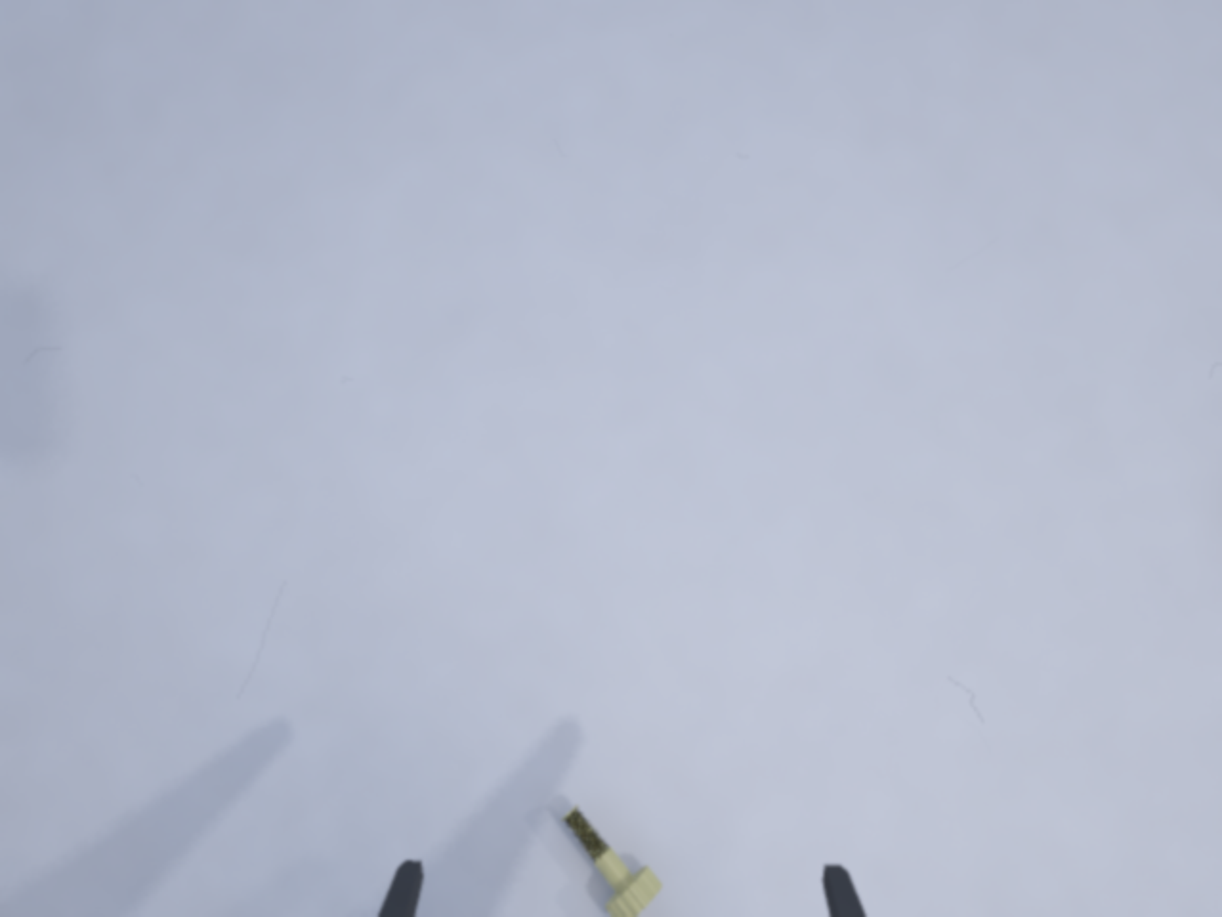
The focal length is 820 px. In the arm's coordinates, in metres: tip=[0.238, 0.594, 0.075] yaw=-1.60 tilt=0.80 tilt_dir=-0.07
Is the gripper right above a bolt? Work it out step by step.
Bolt: pixel (615, 870)
Where the gripper would land, going straight down: (606, 836)
Offset right in the picture ≈ 0.002 m
Offset up in the picture ≈ -0.007 m
Picture right, in the arm's axes = (cos(yaw), sin(yaw)) = (cos(-1.60), sin(-1.60)) = (-0.029, -1.000)
Picture up, in the arm's axes = (-sin(yaw), cos(yaw)) = (1.000, -0.029)
Move = offset right × picture right + offset up × picture up = 0.002 × (-0.029, -1.000) + (-0.007) × (1.000, -0.029) = (-0.007, -0.002) m
Goal = tip + move = (0.238, 0.594) + (-0.007, -0.002) = (0.231, 0.592) m
Distance to move = √((-0.007)² + (-0.002)²) = 0.007 m
Lined up (within 0.02 m)? 0.007 < 0.02, so yes
